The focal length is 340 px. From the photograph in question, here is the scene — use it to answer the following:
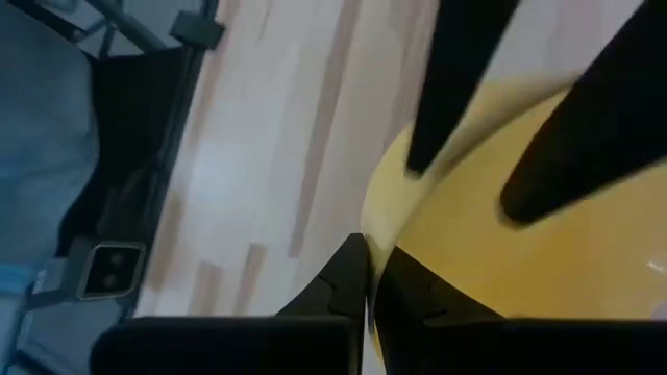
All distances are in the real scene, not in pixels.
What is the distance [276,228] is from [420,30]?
176 millimetres

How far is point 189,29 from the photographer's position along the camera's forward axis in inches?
11.72

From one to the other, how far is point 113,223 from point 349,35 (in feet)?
0.78

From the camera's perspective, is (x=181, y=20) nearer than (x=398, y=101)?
No

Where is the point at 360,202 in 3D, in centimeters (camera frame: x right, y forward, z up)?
(1.6, 23.8, -0.8)

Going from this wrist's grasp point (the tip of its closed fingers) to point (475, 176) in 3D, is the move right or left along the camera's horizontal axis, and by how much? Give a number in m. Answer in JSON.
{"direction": "right", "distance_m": 0.039}

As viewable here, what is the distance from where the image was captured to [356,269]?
0.08 m

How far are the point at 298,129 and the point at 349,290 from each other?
20.5 cm

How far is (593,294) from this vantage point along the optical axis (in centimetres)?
13.6

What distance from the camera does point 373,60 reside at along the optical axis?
24.7cm

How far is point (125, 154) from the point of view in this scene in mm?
315

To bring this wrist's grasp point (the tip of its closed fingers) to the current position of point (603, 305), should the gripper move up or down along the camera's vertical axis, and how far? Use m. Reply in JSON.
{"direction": "down", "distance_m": 0.028}

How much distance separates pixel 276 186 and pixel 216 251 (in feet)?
0.24

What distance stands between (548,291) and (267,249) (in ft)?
0.61

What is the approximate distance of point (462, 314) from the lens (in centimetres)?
6.0

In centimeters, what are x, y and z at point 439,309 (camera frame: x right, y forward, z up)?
(1.9, 6.2, -2.2)

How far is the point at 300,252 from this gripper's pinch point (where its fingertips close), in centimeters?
14.6

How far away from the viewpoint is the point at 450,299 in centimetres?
6.5

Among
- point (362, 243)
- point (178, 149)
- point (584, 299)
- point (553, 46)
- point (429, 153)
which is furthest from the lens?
point (178, 149)

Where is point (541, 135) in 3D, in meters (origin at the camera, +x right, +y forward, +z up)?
(0.039, 0.065, 0.010)

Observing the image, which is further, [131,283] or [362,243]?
[131,283]

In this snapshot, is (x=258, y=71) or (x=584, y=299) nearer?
(x=584, y=299)

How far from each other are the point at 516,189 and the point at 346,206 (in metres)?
0.18

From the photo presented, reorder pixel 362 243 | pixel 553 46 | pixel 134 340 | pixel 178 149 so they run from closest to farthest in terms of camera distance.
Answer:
pixel 134 340, pixel 362 243, pixel 553 46, pixel 178 149

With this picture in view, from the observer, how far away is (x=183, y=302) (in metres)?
0.28

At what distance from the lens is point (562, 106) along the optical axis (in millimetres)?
62

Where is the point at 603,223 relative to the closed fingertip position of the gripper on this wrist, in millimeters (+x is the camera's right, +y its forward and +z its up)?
(95, 23, 6)
